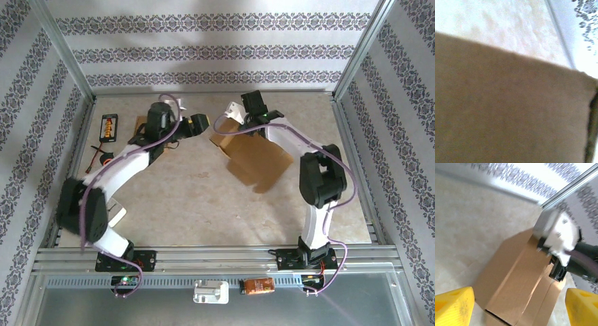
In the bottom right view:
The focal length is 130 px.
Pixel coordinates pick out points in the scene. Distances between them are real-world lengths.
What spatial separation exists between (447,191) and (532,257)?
1.022 feet

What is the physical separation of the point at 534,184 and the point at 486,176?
23.3cm

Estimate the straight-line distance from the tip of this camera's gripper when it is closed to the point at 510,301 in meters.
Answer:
0.09

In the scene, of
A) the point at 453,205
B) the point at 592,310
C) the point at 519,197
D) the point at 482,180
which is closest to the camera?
the point at 592,310

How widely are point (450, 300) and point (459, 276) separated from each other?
9.54 inches

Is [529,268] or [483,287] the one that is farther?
[483,287]

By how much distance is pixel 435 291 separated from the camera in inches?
9.93

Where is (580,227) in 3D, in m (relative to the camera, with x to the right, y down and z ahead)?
(0.332, -0.085, 0.681)

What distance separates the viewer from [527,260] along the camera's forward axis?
0.20 meters

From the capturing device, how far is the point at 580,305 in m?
0.07

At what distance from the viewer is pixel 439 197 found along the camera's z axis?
1.112 ft

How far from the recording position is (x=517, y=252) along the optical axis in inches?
8.37

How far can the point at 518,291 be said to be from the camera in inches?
7.19

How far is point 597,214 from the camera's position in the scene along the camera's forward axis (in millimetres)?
630

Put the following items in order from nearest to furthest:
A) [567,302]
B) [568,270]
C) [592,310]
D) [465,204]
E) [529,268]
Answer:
[592,310], [567,302], [529,268], [568,270], [465,204]

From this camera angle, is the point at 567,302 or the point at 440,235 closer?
the point at 567,302

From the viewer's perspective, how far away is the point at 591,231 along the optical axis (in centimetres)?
65.0

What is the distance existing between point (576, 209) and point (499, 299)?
26.37 inches

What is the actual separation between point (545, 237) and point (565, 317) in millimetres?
444

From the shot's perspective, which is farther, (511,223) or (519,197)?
(519,197)

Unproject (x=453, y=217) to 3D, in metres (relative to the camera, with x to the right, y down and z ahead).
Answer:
(-0.160, -0.068, 0.343)

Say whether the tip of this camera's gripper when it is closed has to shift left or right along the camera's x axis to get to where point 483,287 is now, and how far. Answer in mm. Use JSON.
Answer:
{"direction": "left", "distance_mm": 57}

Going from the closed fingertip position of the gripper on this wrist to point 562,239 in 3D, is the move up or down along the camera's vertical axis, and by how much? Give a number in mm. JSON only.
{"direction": "up", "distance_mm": 42}

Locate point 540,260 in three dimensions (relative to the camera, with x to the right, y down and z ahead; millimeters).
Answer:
(36, 25, 206)

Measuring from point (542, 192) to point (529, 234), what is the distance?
525 mm

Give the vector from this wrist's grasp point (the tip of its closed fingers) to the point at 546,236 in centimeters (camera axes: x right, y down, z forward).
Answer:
(3.5, -4.6, 7.5)

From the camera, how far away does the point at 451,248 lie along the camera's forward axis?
1.007 ft
